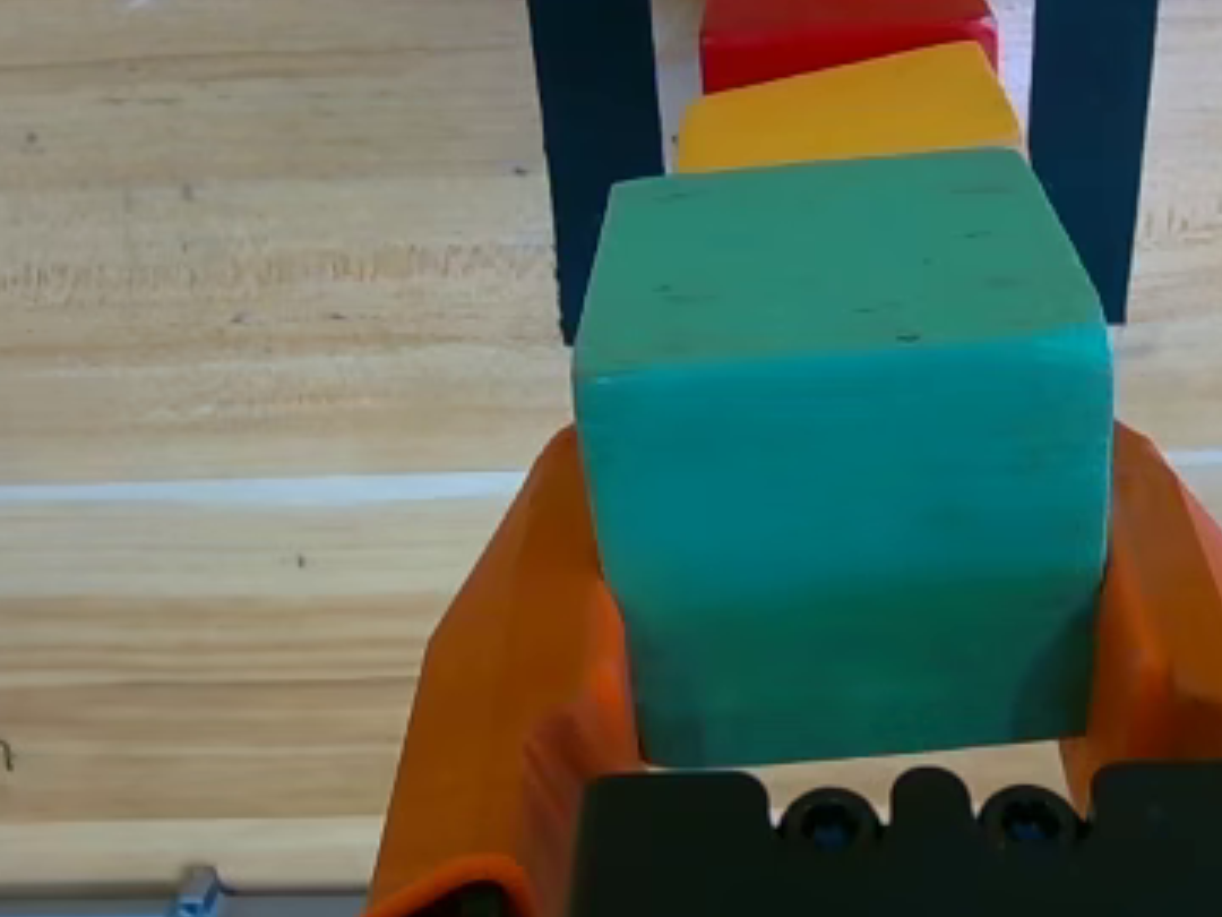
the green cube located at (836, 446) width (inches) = 1.7
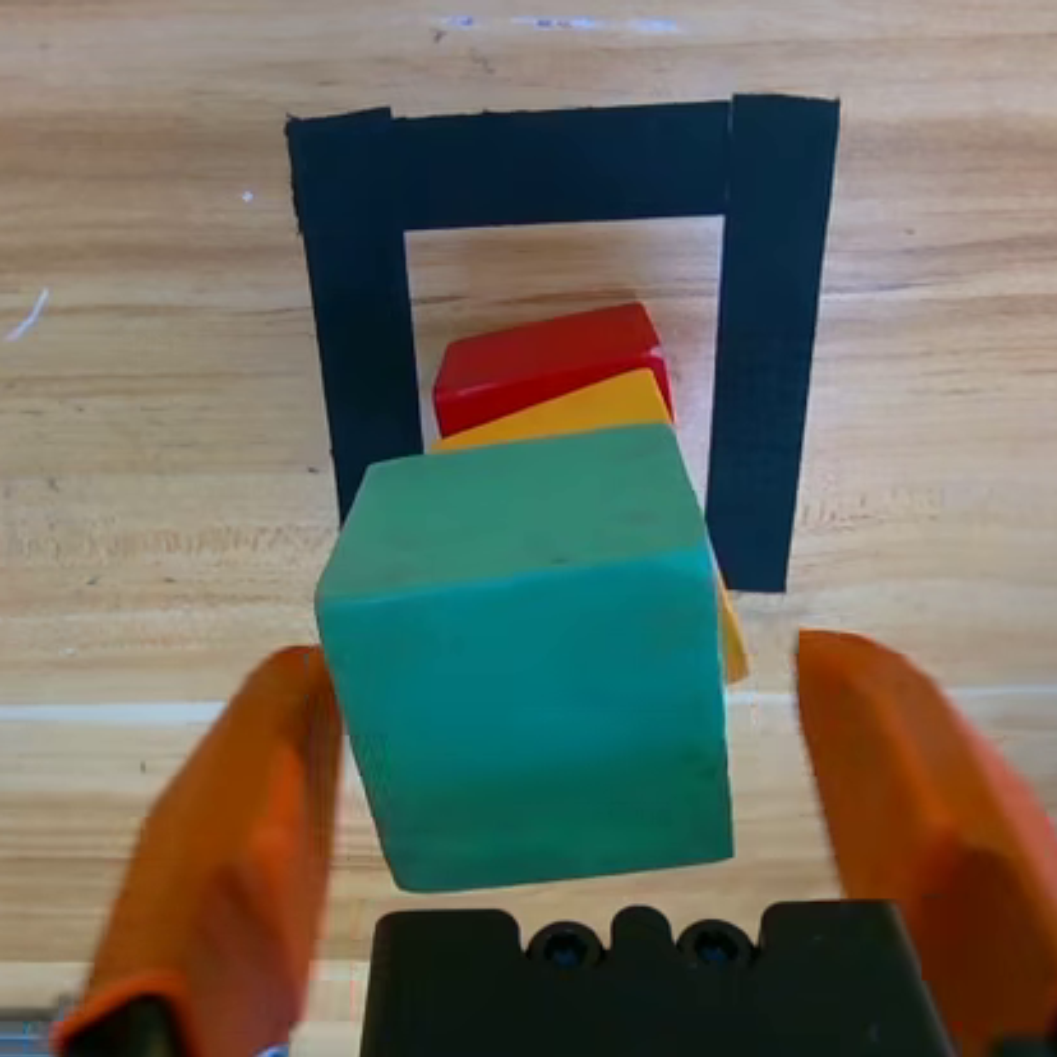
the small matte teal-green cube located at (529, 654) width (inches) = 1.7
